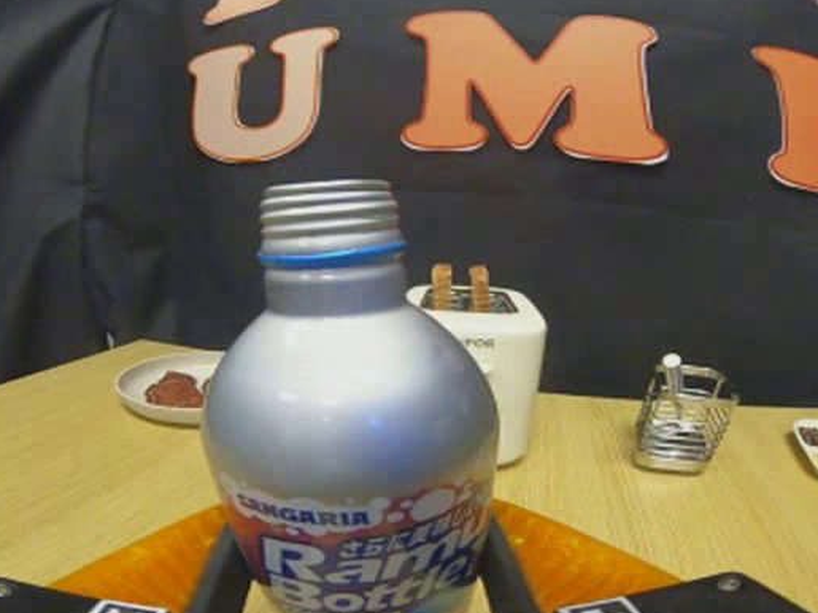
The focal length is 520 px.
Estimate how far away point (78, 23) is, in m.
0.720
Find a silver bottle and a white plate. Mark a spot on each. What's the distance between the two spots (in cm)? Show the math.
Silver bottle: pixel (354, 412), depth ≈ 9.2 cm
White plate: pixel (170, 412), depth ≈ 50.3 cm
Gap in the image plane ≈ 20.4 cm
Depth gap = 50.3 − 9.2 = 41.1 cm
Distance = √(gap in the image plane² + depth gap²) = √(20.4² + 41.1²) = 45.9 cm
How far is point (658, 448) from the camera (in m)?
0.406
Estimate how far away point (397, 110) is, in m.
0.727
